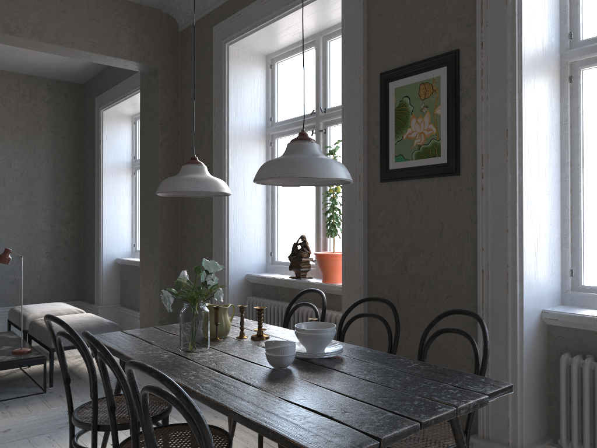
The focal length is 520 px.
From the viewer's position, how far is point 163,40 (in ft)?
15.7

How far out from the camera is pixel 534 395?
91.8 inches

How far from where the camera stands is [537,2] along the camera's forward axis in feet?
7.80

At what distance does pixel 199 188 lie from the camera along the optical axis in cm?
247

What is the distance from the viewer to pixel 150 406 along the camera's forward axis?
2438mm

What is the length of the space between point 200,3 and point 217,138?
125 cm

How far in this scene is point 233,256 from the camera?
4205 millimetres

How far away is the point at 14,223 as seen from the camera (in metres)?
6.64

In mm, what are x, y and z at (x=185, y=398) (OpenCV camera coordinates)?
(-346, 446, 1323)

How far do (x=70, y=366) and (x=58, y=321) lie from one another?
10.1 feet

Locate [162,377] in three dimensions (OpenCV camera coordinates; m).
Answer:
(-0.41, 0.40, 1.34)

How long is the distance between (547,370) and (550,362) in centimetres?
4

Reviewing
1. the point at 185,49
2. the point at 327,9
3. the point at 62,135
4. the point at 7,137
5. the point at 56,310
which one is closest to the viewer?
the point at 327,9

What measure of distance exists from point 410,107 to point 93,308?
17.8ft

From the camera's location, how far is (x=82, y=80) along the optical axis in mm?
7019

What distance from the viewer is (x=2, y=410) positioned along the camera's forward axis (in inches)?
143

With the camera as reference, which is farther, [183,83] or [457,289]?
[183,83]

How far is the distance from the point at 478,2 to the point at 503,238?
3.63 feet

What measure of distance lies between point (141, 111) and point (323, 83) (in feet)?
6.94

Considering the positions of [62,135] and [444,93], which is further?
[62,135]

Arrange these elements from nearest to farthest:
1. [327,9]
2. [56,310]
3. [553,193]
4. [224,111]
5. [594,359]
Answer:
1. [594,359]
2. [553,193]
3. [327,9]
4. [224,111]
5. [56,310]

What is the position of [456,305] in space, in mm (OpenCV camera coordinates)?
(668, 399, 2535)

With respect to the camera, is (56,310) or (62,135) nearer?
(56,310)
